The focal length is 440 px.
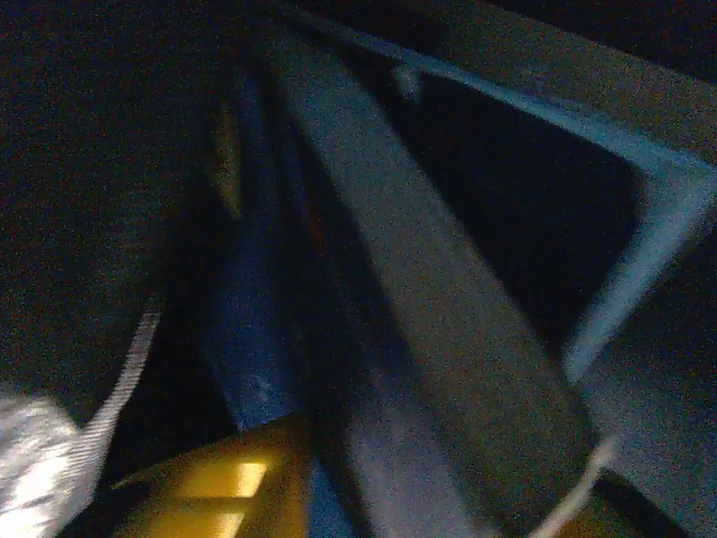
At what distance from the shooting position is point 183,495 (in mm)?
62

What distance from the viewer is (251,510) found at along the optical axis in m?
0.057

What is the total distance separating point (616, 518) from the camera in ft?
0.179

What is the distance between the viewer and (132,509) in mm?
58

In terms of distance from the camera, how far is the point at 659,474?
0.109 meters

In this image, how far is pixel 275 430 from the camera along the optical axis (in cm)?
8.1
